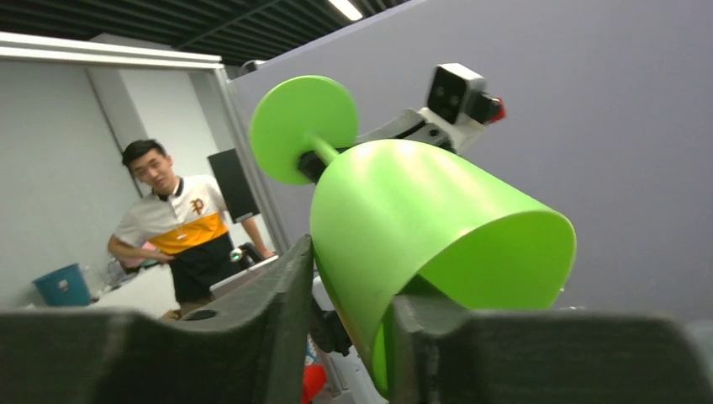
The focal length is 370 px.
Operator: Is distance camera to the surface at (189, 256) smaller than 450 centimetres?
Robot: Yes
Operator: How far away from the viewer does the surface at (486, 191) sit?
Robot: Roughly 10.9 centimetres
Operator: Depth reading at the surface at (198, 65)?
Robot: Roughly 79.6 centimetres
